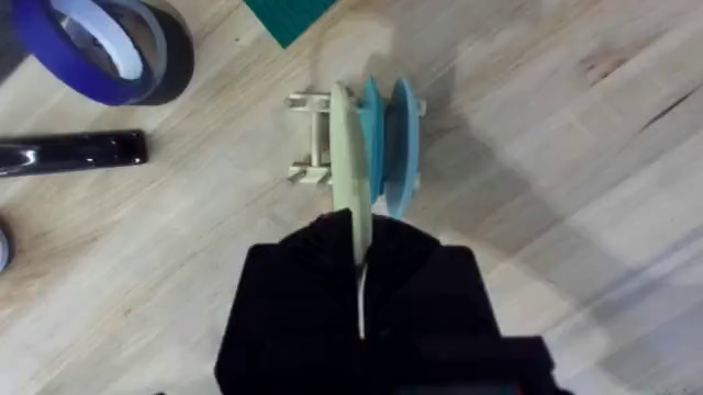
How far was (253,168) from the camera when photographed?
404 millimetres

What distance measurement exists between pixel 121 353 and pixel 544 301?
0.47 meters

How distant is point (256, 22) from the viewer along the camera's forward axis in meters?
0.38

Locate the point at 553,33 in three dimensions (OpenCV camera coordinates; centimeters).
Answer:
(17.5, -14.1, 35.6)

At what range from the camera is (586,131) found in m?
0.37

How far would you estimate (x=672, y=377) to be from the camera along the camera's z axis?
1.340ft

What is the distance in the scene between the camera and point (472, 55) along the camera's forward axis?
0.36 m

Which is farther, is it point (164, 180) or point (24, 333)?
point (24, 333)

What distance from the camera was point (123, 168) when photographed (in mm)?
416

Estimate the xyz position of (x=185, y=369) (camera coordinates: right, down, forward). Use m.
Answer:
(-0.195, 0.203, 0.456)

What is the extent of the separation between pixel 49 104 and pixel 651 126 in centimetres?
58.3

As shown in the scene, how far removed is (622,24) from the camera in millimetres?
350

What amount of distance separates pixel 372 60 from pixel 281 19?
9.2cm

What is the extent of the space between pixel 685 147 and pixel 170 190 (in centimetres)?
49.7

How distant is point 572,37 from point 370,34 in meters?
0.18

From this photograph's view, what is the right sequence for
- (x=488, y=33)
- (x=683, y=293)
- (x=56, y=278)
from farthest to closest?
(x=56, y=278) → (x=683, y=293) → (x=488, y=33)

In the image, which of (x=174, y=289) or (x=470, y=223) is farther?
(x=174, y=289)

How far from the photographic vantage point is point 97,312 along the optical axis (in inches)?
17.79

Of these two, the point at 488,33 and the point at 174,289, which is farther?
the point at 174,289

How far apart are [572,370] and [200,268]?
405 mm

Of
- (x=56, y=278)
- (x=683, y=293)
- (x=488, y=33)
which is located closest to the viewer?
(x=488, y=33)

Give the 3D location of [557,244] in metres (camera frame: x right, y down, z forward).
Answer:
(0.197, 0.052, 0.392)

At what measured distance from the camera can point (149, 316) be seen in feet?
1.47
